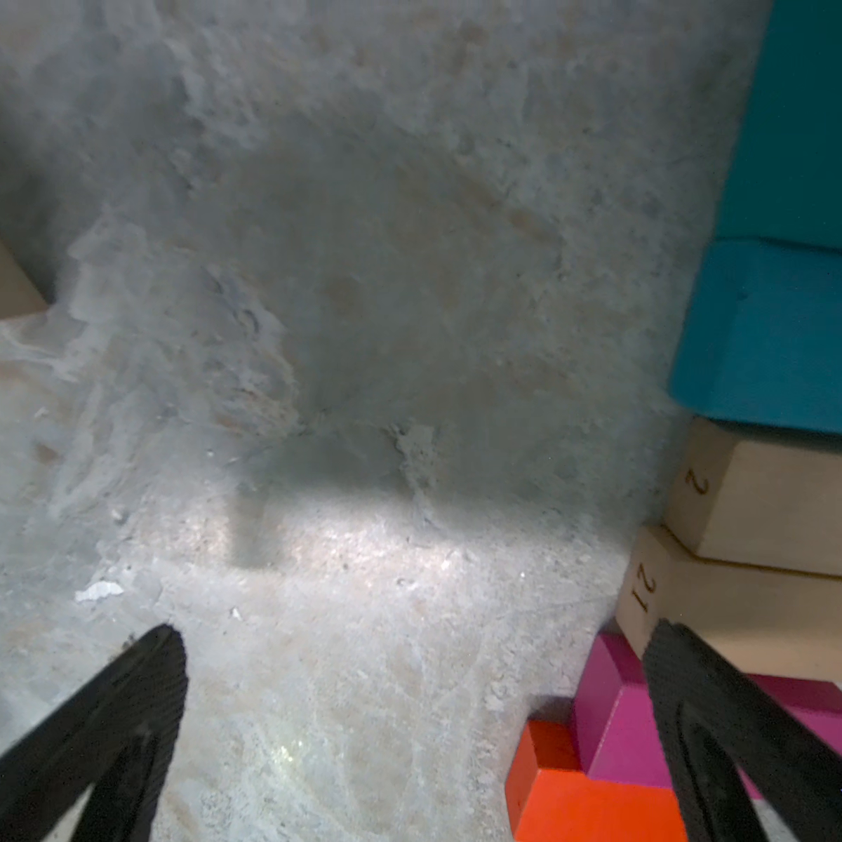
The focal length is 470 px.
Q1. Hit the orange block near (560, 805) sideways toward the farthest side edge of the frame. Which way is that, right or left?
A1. left

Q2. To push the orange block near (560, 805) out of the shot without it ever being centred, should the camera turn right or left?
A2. left

